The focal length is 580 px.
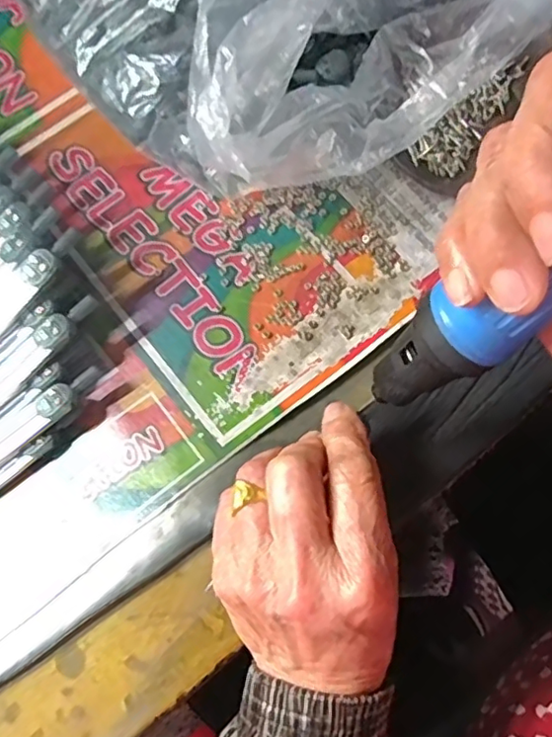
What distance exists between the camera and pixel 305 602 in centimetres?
19.4

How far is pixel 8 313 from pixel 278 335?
0.129 m

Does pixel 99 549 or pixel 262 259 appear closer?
pixel 99 549

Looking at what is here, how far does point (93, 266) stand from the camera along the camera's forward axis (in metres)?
0.343

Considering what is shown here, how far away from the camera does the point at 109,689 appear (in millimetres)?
260

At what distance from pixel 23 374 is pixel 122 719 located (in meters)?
0.166

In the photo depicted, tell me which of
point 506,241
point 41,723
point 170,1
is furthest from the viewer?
point 170,1

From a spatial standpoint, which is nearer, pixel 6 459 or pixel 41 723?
pixel 41 723

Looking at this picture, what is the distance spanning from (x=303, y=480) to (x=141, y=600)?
0.122 metres

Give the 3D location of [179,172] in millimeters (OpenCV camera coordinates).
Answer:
(-49, -103, 348)

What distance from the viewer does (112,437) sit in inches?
11.99

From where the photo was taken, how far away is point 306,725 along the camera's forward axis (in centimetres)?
21.8

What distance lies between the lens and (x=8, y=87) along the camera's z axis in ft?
1.295

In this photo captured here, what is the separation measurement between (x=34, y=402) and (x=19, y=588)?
0.088 m

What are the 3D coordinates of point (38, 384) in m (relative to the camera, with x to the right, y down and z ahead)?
(-0.111, 0.012, 0.301)

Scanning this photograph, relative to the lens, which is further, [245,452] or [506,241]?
[245,452]

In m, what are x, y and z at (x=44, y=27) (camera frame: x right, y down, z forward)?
(-0.124, -0.185, 0.376)

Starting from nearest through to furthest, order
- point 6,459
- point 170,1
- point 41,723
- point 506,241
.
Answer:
point 506,241 → point 41,723 → point 6,459 → point 170,1

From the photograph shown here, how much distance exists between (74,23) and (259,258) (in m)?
0.164

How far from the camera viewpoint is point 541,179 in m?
0.139

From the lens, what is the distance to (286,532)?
203 mm

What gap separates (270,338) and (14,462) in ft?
0.453

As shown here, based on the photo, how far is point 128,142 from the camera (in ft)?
1.199
